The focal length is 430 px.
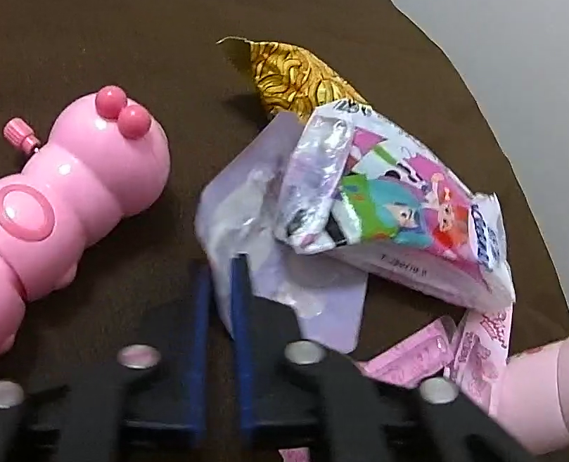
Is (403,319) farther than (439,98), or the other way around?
(439,98)

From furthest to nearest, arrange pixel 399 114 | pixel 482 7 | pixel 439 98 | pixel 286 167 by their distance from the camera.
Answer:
pixel 482 7 → pixel 439 98 → pixel 399 114 → pixel 286 167

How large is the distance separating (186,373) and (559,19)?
71.5 cm

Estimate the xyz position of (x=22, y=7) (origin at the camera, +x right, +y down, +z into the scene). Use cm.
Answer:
(-10.8, -9.2, 13.8)

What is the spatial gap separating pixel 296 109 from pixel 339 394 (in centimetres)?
11.4

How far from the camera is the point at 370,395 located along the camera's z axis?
0.237 ft

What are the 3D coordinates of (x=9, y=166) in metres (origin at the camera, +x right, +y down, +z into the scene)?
(-0.085, -0.018, 0.113)

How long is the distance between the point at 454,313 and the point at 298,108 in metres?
0.117

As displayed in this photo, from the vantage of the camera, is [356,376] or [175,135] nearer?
[356,376]

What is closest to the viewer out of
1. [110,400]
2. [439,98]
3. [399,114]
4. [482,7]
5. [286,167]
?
[110,400]

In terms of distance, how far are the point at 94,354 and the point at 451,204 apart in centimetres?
13.4

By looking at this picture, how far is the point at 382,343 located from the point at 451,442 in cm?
10.2

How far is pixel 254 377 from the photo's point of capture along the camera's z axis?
0.260ft

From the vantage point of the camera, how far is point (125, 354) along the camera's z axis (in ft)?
0.249

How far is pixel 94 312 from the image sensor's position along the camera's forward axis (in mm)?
113

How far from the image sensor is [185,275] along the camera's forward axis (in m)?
0.133

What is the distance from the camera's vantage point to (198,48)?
18.1cm

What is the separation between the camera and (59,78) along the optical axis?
0.137m

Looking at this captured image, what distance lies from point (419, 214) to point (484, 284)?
0.044 metres

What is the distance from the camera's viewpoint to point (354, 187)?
0.145 meters

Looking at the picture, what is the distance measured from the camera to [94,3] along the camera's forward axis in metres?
0.159

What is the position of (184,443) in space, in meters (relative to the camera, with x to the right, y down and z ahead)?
(-0.015, 0.037, 0.066)

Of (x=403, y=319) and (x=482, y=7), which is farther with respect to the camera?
(x=482, y=7)
